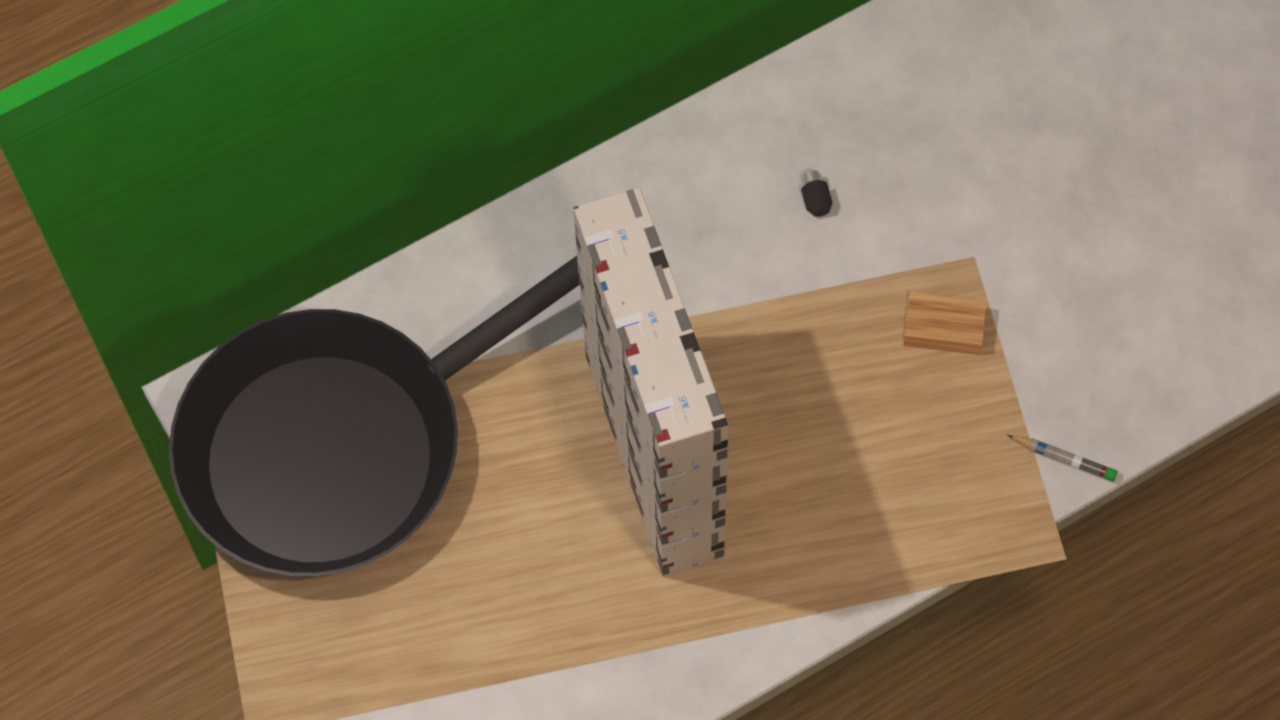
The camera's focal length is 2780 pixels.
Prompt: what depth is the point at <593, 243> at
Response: 6.9 ft

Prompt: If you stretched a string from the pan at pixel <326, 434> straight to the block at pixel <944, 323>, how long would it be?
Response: 1.7 ft

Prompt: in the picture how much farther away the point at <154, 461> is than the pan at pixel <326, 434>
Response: 1.8 ft

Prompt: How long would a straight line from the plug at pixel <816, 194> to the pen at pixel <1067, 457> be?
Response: 1.0 ft

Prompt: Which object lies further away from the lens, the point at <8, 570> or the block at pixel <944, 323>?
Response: The point at <8, 570>

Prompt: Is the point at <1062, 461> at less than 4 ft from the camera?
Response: No

